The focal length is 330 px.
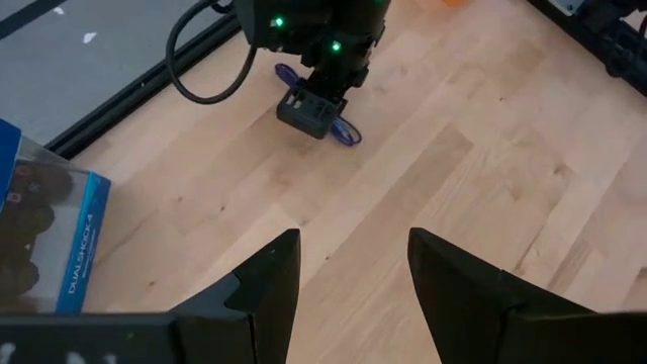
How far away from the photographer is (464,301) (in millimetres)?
71

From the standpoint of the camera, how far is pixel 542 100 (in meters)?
0.493

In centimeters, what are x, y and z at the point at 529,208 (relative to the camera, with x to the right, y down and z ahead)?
(27.9, 3.3, 44.6)

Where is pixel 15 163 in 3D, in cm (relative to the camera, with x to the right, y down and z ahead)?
(-23.3, -1.6, 24.3)

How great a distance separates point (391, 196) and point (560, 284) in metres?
0.251

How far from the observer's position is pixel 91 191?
0.340 meters

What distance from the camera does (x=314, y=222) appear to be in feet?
1.313

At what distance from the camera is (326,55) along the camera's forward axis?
309 mm

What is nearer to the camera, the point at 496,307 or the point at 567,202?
the point at 496,307

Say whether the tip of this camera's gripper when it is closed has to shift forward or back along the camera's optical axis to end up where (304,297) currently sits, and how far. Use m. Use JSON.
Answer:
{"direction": "forward", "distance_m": 0.267}

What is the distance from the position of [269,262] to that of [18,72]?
168.8 centimetres

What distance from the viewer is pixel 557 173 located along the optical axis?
18.33 inches

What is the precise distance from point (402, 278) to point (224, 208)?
0.756ft

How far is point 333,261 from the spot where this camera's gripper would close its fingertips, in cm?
29.1

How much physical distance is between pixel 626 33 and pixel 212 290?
73.0 centimetres

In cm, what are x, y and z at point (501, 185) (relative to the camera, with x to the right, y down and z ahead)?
(24.2, 0.1, 44.9)

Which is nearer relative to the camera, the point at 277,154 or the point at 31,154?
the point at 31,154

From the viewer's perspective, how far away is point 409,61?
0.478 meters

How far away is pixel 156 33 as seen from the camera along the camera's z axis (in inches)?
51.19

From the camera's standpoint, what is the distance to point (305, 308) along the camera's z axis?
37.4 centimetres

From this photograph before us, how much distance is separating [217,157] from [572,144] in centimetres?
50.7

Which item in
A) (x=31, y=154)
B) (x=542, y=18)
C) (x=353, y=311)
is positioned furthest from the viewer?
(x=542, y=18)

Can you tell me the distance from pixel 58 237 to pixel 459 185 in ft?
1.492

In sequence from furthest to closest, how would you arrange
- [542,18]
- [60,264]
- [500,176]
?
[542,18]
[500,176]
[60,264]

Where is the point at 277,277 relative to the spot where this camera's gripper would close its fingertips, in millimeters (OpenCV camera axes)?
(-21, 1, -39)

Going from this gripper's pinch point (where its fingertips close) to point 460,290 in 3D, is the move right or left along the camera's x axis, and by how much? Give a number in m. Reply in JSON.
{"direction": "right", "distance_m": 0.020}

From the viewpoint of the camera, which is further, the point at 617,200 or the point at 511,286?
the point at 617,200
